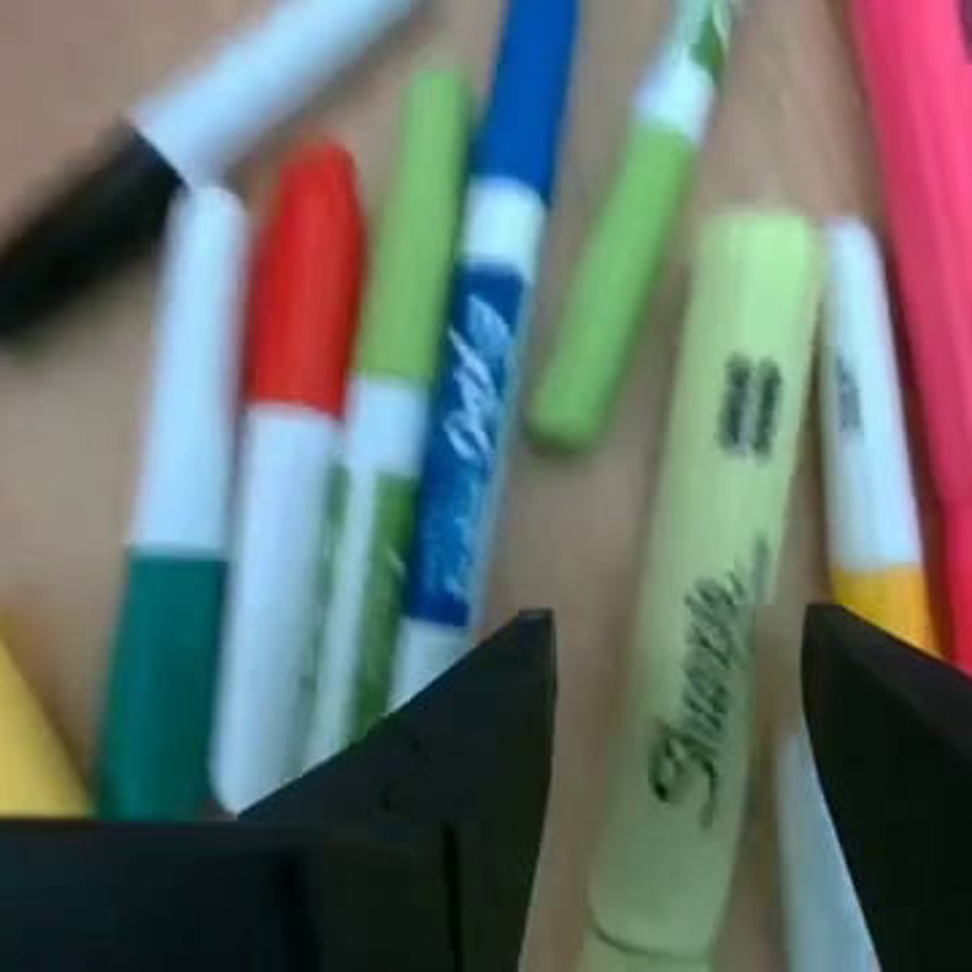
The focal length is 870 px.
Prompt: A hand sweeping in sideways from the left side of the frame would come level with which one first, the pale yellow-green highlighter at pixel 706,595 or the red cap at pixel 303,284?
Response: the red cap

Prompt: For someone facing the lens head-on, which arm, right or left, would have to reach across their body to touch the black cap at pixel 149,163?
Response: left

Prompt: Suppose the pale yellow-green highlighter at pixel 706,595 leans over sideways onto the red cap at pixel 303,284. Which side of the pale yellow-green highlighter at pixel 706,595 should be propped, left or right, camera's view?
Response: left

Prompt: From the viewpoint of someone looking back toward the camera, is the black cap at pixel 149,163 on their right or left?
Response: right

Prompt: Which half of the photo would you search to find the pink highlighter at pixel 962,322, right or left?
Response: right

